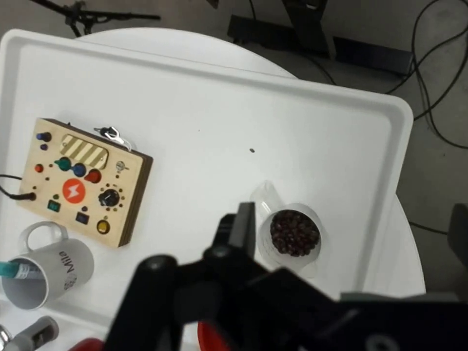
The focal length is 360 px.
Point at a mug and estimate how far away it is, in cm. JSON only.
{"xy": [63, 261], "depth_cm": 55.0}
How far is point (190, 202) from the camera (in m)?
0.561
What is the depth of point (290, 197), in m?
0.530
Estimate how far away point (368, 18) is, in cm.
128.3
